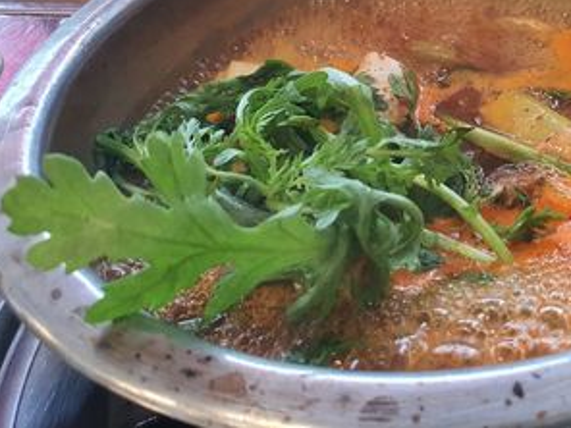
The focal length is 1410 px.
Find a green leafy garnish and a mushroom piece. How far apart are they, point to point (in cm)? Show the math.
Green leafy garnish: at (253, 197), depth ≈ 36.8 cm
Mushroom piece: at (388, 85), depth ≈ 42.6 cm
Difference across the image ≈ 4.5 cm
Depth difference = 42.6 - 36.8 = 5.8 cm
Total distance = √(difference across the image² + depth difference²) = √(4.5² + 5.8²) = 7.3 cm
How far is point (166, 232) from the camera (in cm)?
32.1
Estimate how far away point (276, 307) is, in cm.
36.8
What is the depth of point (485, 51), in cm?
47.5
